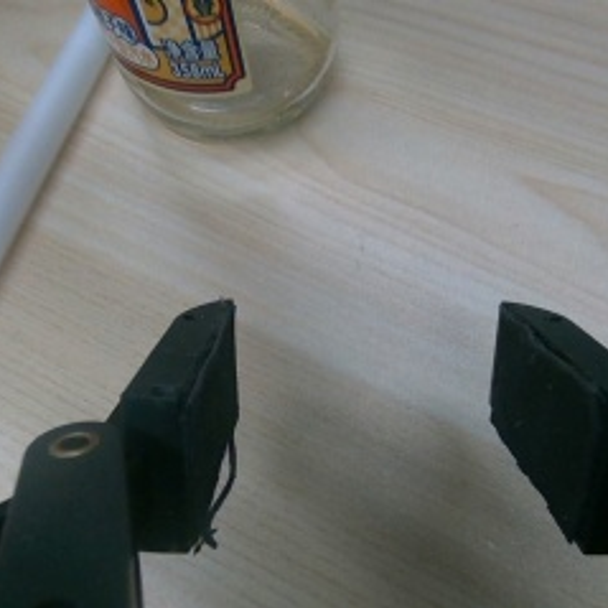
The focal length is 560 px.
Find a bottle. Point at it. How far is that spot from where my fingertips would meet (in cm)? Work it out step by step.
Where the fingertips would meet: pixel (360, 337), depth ≈ 11.2 cm
Bottle: pixel (222, 59), depth ≈ 12.5 cm
Forward = object depth - fingertip depth = 12.5 - 11.2 = 1.3 cm
Right of the fingertips ≈ -3.0 cm
Down from the fingertips ≈ -6.2 cm
Distance = √(forward² + right² + down²) = √(1.3² + (-3.0)² + (-6.2)²) = 7.0 cm
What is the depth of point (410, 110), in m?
0.158
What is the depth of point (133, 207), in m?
0.148
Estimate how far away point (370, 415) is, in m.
0.121
